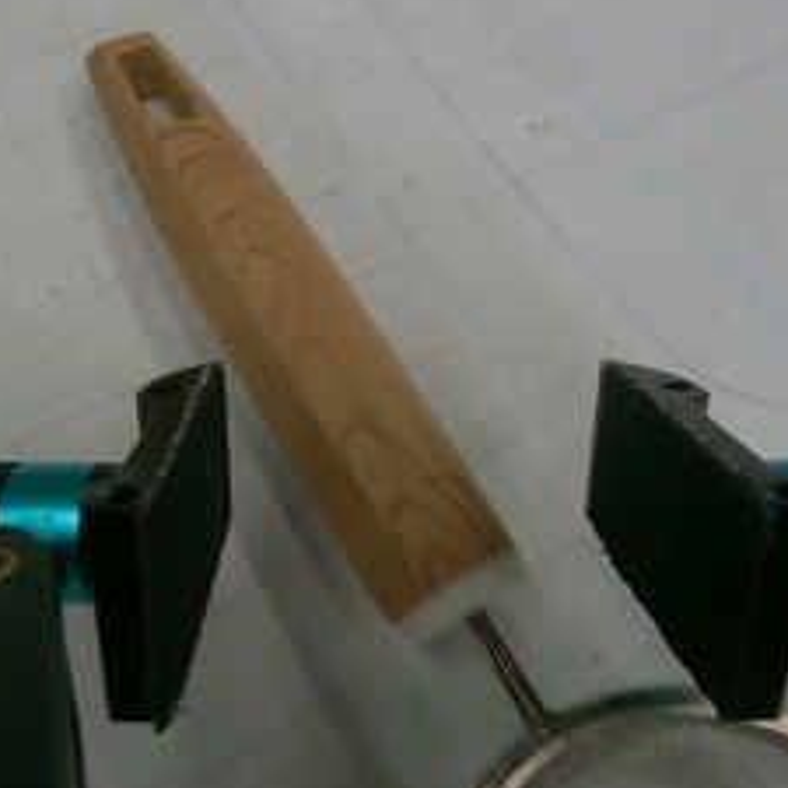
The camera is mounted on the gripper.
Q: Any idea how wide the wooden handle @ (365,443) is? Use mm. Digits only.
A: 22
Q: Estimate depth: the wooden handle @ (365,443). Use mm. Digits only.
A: 107
